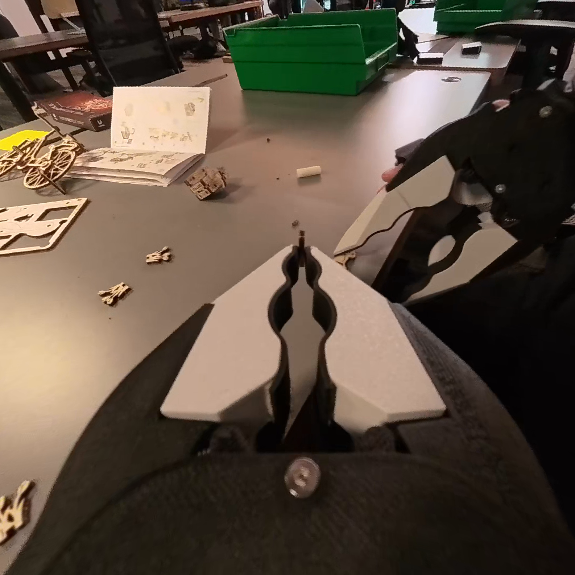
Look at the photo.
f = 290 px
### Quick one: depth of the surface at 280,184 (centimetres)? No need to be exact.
Roughly 33 centimetres from the viewpoint.

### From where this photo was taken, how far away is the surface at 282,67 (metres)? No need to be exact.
Depth: 0.55 metres.

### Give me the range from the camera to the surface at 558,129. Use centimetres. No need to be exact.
The surface at 558,129 sits about 15 centimetres away.

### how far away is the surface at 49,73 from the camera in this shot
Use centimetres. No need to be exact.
Looks like 438 centimetres.

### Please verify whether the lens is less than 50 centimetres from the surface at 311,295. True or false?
true

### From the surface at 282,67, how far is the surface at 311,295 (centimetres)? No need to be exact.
Close to 54 centimetres.

